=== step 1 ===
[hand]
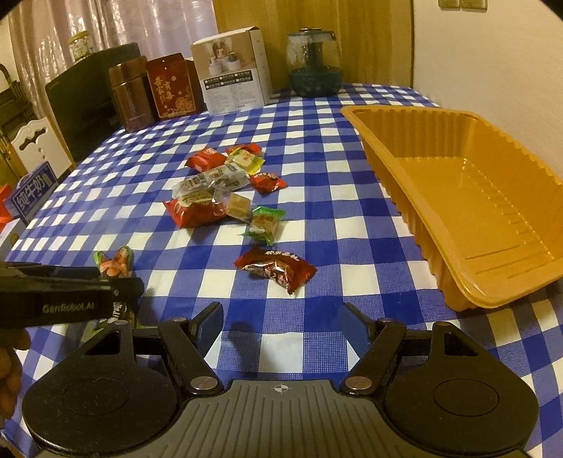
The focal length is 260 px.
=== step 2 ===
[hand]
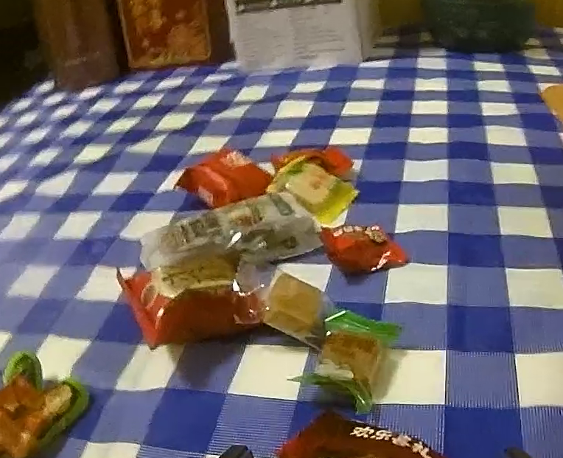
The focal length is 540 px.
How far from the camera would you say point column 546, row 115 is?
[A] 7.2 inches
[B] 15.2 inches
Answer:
[B] 15.2 inches
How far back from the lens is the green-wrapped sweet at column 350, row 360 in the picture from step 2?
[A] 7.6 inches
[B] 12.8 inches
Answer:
[A] 7.6 inches
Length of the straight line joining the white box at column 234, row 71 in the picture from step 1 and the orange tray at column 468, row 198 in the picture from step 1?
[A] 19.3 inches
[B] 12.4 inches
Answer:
[A] 19.3 inches
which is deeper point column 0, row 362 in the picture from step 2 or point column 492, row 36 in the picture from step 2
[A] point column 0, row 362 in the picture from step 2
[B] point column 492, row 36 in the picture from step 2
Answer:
[B] point column 492, row 36 in the picture from step 2
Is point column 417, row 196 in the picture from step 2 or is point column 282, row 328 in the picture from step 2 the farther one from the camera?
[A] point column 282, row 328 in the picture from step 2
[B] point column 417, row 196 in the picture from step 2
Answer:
[B] point column 417, row 196 in the picture from step 2
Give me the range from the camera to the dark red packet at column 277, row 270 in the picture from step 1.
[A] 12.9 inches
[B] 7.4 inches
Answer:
[B] 7.4 inches
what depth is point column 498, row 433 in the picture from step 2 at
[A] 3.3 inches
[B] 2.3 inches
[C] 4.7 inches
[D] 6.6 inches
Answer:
[D] 6.6 inches
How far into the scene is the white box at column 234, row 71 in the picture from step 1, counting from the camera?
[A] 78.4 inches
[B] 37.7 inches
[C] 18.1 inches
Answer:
[C] 18.1 inches
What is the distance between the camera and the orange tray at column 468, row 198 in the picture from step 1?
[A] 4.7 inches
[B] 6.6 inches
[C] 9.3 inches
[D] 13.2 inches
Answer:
[C] 9.3 inches
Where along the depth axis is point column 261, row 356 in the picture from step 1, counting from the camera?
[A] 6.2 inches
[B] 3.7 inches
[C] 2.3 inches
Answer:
[A] 6.2 inches
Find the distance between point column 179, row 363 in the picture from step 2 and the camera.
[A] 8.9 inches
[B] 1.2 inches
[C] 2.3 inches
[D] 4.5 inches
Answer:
[A] 8.9 inches
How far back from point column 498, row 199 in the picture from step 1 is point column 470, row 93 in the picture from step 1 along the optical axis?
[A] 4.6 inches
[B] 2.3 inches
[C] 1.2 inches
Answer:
[A] 4.6 inches
